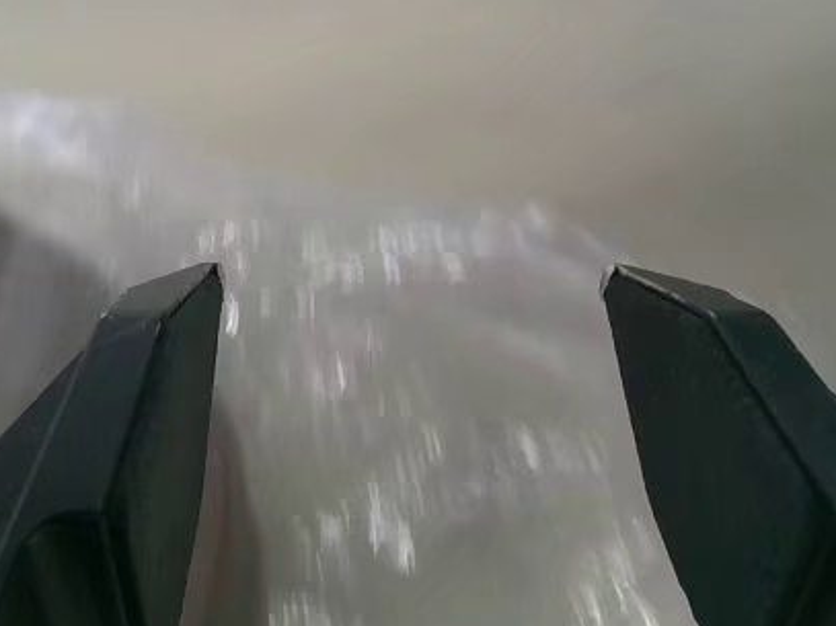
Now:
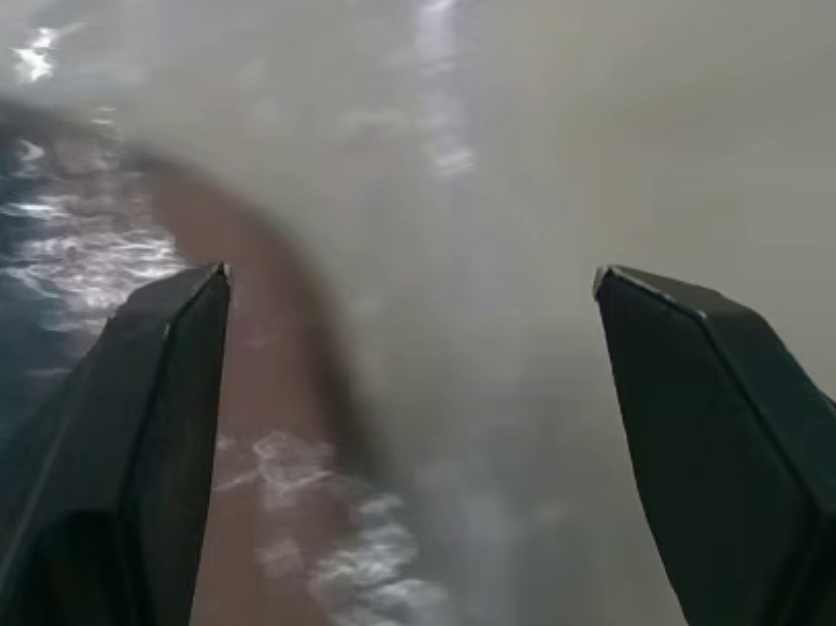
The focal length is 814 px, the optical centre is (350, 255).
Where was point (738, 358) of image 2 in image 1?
on the gripper
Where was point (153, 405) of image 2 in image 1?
on the gripper
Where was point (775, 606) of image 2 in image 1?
on the gripper
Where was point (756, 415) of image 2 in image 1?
on the gripper
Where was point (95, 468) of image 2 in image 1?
on the gripper
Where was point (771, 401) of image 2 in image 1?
on the gripper
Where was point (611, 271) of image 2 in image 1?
on the gripper
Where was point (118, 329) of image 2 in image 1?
on the gripper
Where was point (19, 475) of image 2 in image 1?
on the gripper
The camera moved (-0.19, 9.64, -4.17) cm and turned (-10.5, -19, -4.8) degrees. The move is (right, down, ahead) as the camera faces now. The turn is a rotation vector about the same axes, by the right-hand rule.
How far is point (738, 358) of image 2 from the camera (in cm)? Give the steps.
Same point in image 1: it moves with the camera, so can't triangulate
Estimated depth ≈ 7.3 cm
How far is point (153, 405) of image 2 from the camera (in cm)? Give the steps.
Same point in image 1: it moves with the camera, so can't triangulate
Estimated depth ≈ 6.9 cm
